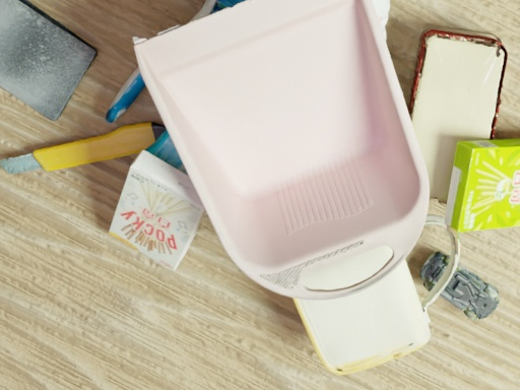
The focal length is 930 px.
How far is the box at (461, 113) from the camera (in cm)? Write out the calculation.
Edge pixels: (466, 30), (438, 201)
Real span ≈ 17.2 cm
Apparent span = √((466 - 438)² + (201 - 30)²) = 173 px
Depth = focal length · real span / apparent span = 930 · 17.2 / 173 = 92.5 cm
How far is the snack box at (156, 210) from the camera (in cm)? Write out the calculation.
Edge pixels: (121, 189), (195, 232)
Real span ≈ 8.9 cm
Apparent span = √((195 - 121)² + (232 - 189)²) = 86 px
Depth = focal length · real span / apparent span = 930 · 8.9 / 86 = 96.2 cm
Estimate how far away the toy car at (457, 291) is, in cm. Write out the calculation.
Edge pixels: (423, 262), (495, 310)
Real span ≈ 9.1 cm
Apparent span = √((495 - 423)² + (310 - 262)²) = 87 px
Depth = focal length · real span / apparent span = 930 · 9.1 / 87 = 97.3 cm
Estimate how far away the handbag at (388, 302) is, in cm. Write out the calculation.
Edge pixels: (310, 341), (460, 248)
Real span ≈ 18.3 cm
Apparent span = √((460 - 310)² + (341 - 248)²) = 176 px
Depth = focal length · real span / apparent span = 930 · 18.3 / 176 = 96.7 cm
